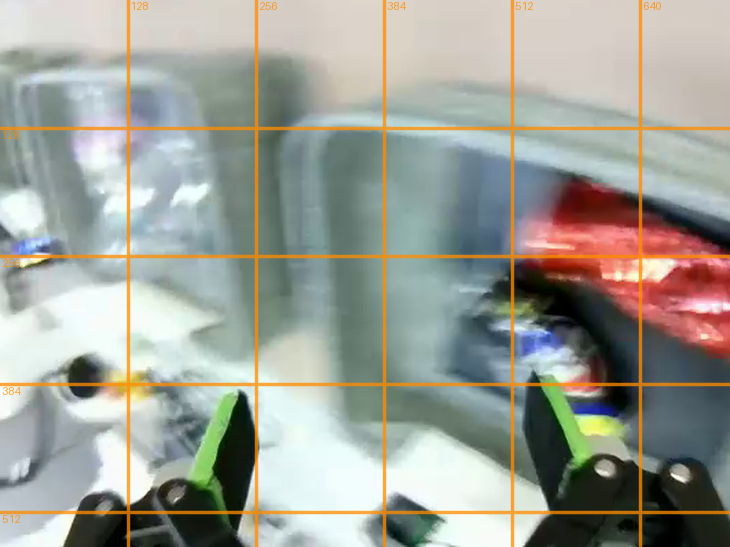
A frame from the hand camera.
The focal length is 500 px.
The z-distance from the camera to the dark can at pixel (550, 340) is 0.253m.
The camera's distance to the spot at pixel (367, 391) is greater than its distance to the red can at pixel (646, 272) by 0.122m.
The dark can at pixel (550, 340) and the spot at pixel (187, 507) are 0.210m apart.
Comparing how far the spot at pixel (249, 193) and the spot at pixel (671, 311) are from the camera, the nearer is the spot at pixel (671, 311).
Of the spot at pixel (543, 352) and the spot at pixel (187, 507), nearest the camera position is the spot at pixel (187, 507).
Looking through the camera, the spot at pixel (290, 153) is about 0.338m away.
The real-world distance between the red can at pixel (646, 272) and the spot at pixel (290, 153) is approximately 0.238m.
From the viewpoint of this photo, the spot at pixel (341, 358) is 0.309m away.
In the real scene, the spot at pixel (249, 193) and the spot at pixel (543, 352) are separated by 0.202m, point to point.
